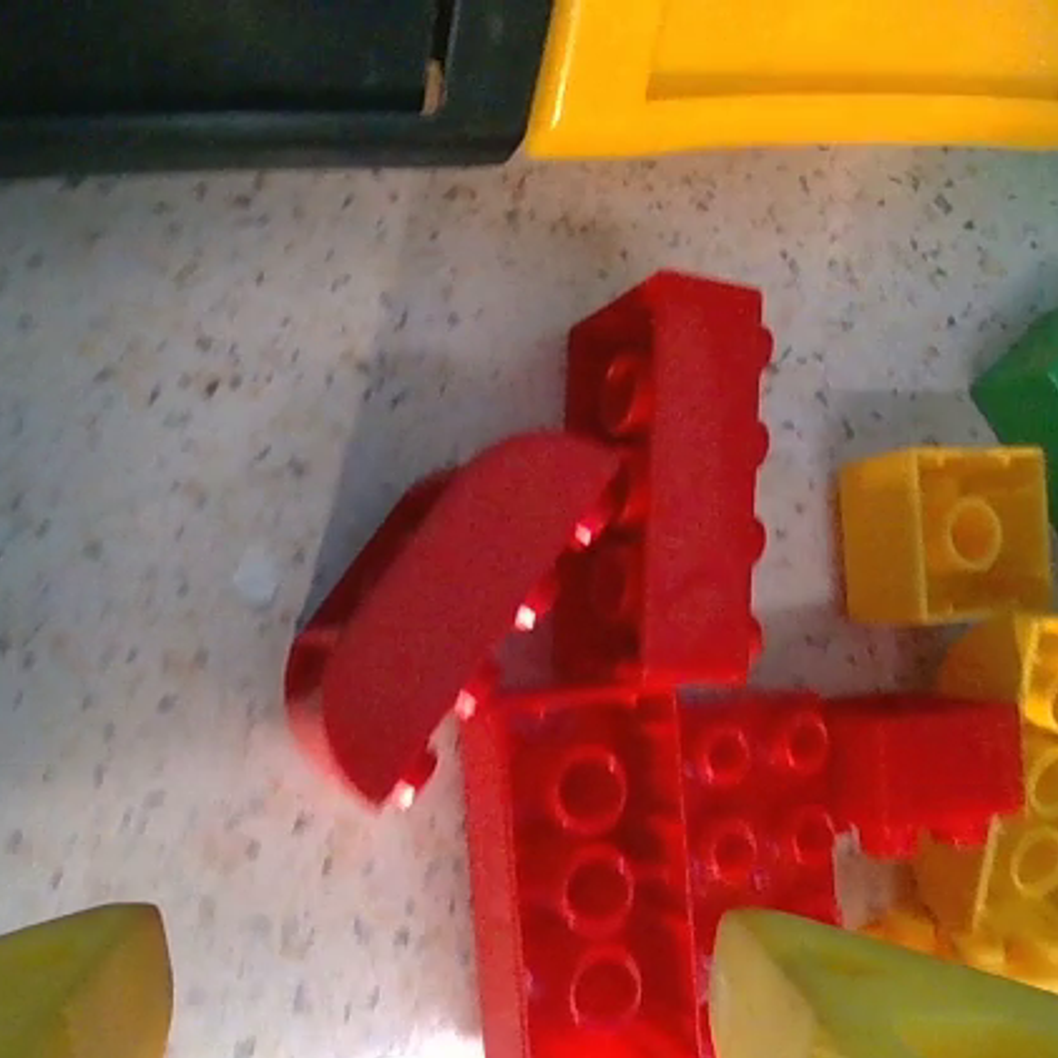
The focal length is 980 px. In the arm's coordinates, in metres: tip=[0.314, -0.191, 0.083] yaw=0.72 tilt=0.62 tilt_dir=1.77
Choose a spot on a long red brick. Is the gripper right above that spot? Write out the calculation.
Long red brick: pixel (589, 905)
Where the gripper would land: (293, 832)
Offset right in the image ~ 0.044 m
Offset up in the image ~ -0.011 m
Image right, in the arm's axes = (cos(yaw), sin(yaw)) = (cos(0.72), sin(0.72)) = (0.752, 0.659)
Image up, in the arm's axes = (-sin(yaw), cos(yaw)) = (-0.659, 0.752)
Move = offset right * image right + offset up * image up = 0.044 * (0.752, 0.659) + (-0.011) * (-0.659, 0.752) = (0.040, 0.021) m
Target = tip + move = (0.314, -0.191) + (0.040, 0.021) = (0.354, -0.170) m
Length of the move = sqrt(0.040**2 + 0.021**2) = 0.045 m
Lined up (within 0.02 m)? 0.045 >= 0.02, so no
